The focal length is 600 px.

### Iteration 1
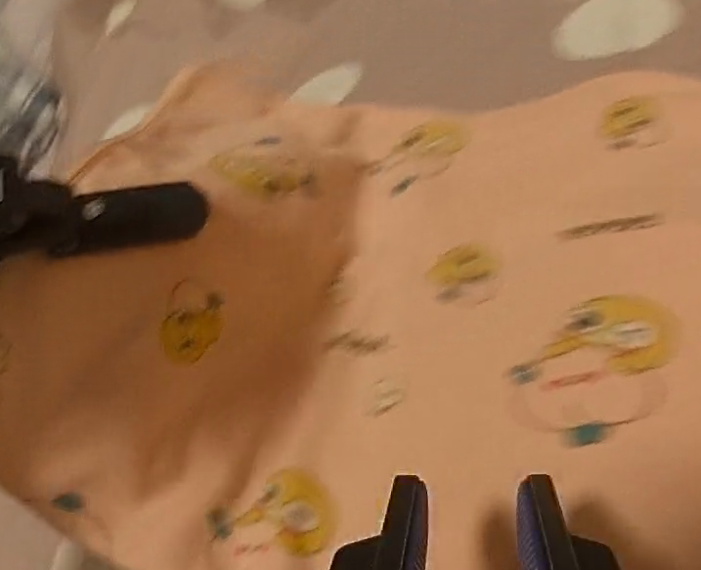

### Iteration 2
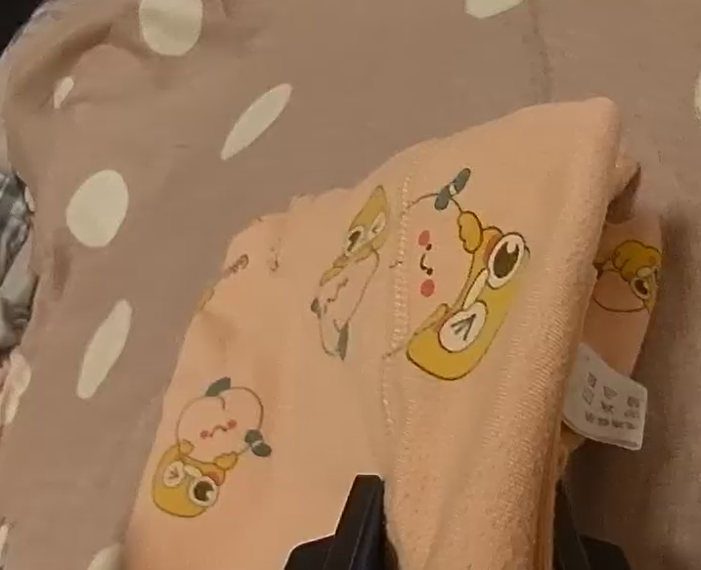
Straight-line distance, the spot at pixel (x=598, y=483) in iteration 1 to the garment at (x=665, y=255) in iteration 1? around 7.0 centimetres
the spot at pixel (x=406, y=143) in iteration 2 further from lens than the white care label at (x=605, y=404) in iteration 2 yes
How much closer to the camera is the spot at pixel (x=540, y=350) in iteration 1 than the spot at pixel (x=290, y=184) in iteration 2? 16.0 centimetres
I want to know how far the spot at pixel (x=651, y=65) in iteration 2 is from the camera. around 19.3 centimetres
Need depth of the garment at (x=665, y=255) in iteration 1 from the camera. around 15.5 centimetres
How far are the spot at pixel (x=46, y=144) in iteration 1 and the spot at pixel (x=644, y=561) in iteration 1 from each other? around 97.5 centimetres
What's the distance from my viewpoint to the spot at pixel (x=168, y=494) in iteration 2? around 19.1 centimetres
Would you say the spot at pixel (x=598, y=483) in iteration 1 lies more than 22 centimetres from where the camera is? no
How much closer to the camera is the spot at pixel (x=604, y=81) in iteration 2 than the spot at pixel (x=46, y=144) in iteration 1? 65.6 centimetres
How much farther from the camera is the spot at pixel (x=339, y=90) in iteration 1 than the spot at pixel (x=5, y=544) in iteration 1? around 9.9 centimetres
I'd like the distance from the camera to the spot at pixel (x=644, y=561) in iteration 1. around 11.1 centimetres
